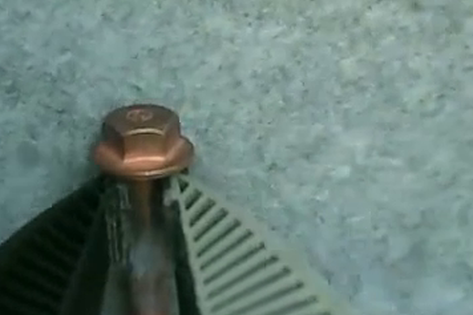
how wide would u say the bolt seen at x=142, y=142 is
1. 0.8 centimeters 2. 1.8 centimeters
2
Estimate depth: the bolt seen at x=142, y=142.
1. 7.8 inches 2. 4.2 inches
2
